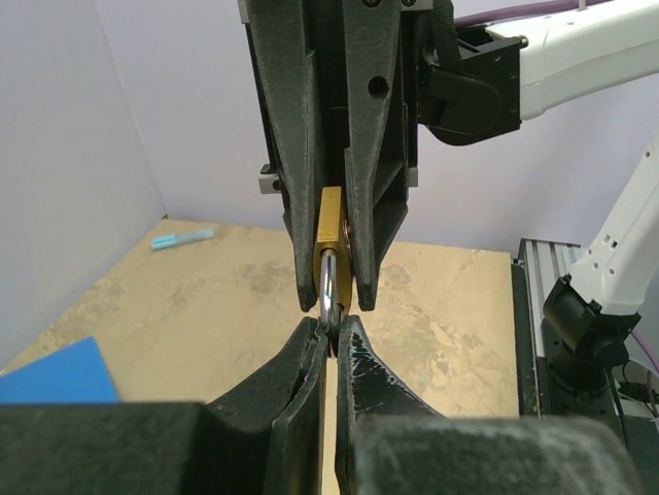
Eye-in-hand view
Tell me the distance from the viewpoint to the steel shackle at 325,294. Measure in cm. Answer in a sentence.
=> Along the camera's viewing axis, the steel shackle at 325,294 is 13.4 cm out.
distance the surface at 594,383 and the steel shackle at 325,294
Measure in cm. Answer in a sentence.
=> As the crow flies, the surface at 594,383 to the steel shackle at 325,294 is 49.6 cm.
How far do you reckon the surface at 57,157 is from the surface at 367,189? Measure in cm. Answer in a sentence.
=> A straight line from the surface at 57,157 to the surface at 367,189 would be 72.0 cm long.
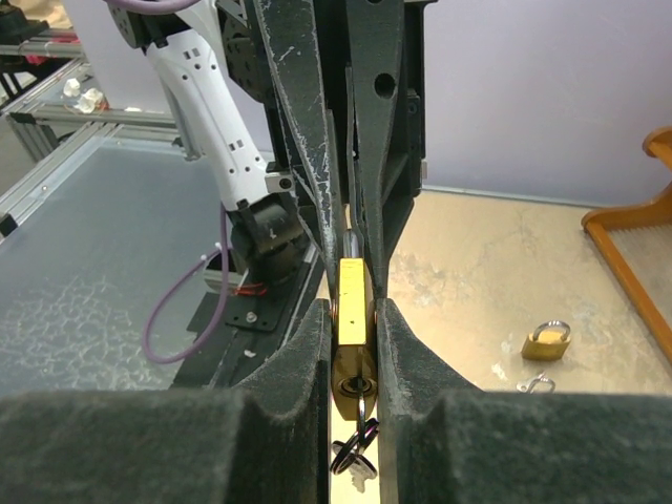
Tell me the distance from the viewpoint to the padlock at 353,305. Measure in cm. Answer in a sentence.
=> Along the camera's viewing axis, the padlock at 353,305 is 11.9 cm out.
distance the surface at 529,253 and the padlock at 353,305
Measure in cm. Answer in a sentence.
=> As the crow flies, the surface at 529,253 to the padlock at 353,305 is 61.3 cm.
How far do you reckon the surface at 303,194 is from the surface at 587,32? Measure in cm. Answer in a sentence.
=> A straight line from the surface at 303,194 to the surface at 587,32 would be 59.0 cm long.
